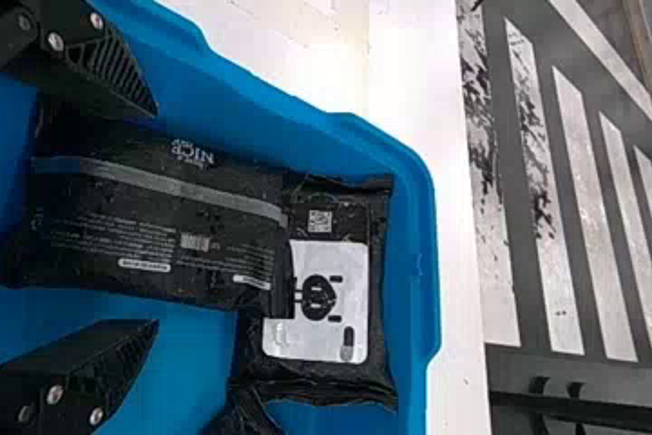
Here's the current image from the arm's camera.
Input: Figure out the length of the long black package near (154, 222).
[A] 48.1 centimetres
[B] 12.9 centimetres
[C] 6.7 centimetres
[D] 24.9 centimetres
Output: [B] 12.9 centimetres
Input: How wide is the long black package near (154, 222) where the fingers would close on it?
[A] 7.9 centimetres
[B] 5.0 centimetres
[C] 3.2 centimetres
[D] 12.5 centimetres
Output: [A] 7.9 centimetres
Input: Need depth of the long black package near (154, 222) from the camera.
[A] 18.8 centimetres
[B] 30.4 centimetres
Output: [A] 18.8 centimetres
